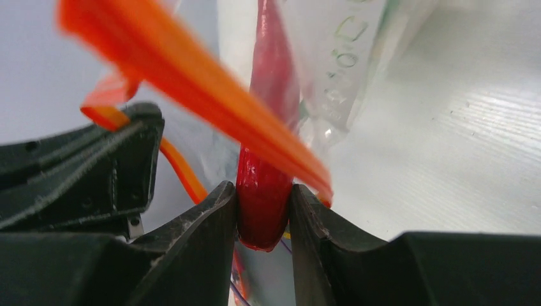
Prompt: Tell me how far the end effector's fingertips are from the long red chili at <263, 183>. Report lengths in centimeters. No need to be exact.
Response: That's about 3 centimeters.

